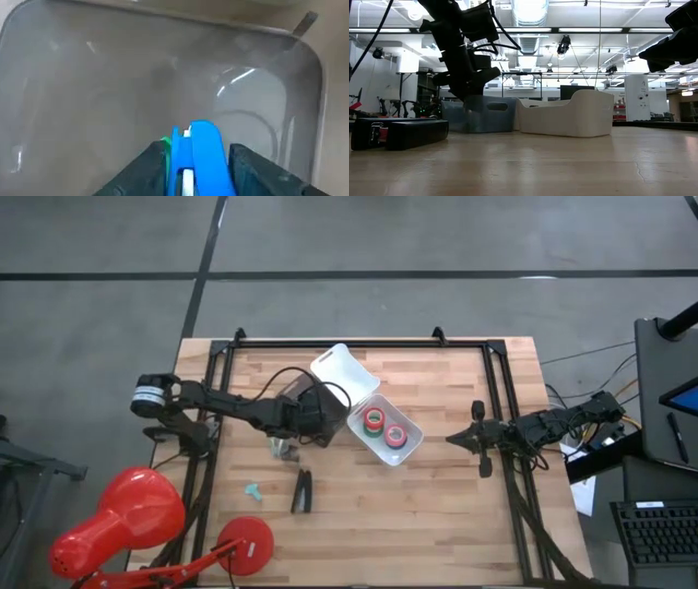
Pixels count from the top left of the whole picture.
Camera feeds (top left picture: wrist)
Operator: Q: how far are the fingertips from the blue tape roll at (203, 187) in m? Number only.
Robot: 0.020
